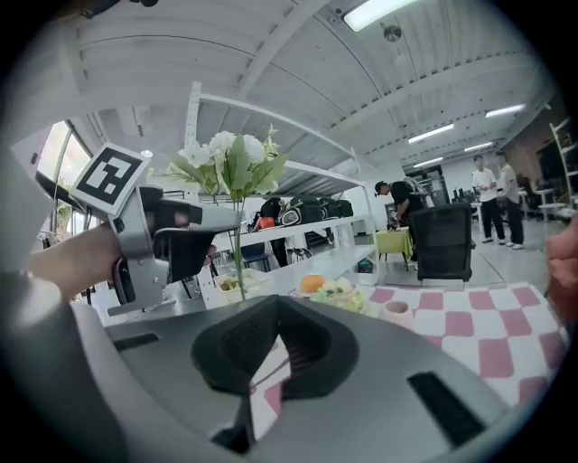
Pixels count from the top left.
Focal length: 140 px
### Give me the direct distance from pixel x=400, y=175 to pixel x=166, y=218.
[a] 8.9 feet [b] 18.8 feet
[b] 18.8 feet

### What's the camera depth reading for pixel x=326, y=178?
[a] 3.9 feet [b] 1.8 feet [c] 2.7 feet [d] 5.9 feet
[a] 3.9 feet

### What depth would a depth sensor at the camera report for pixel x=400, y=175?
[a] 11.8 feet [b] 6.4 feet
[a] 11.8 feet

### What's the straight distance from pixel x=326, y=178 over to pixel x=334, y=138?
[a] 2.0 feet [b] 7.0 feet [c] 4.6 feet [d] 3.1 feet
[b] 7.0 feet

